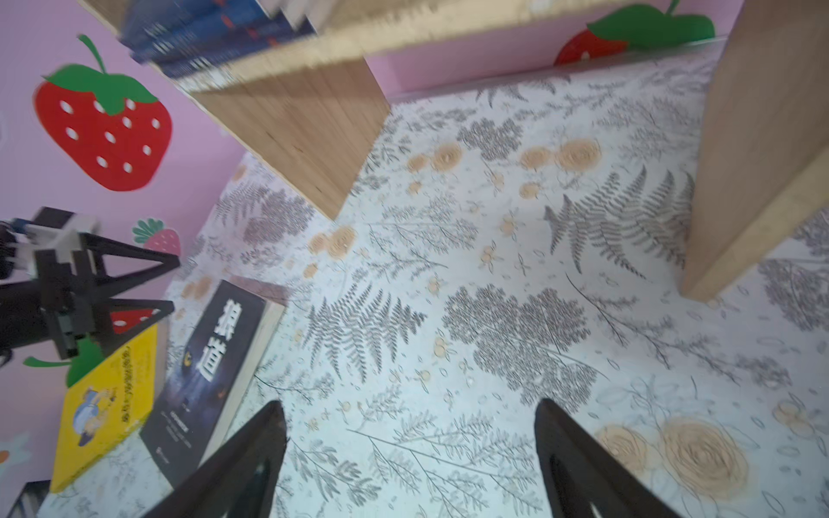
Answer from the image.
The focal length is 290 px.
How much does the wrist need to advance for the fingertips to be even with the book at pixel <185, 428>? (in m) approximately 0.164 meters
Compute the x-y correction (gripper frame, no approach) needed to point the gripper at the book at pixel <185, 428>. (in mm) left: 267 millimeters, down: 247 millimeters
